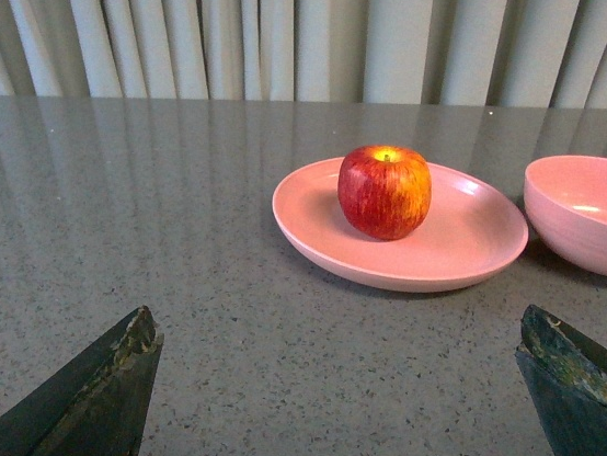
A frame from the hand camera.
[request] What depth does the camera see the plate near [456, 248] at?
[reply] approx. 0.336 m
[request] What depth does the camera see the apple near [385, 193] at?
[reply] approx. 0.311 m
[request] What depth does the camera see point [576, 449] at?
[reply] approx. 0.084 m
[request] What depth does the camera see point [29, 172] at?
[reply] approx. 0.445 m
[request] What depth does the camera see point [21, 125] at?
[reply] approx. 0.577 m
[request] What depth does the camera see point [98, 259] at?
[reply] approx. 0.317 m
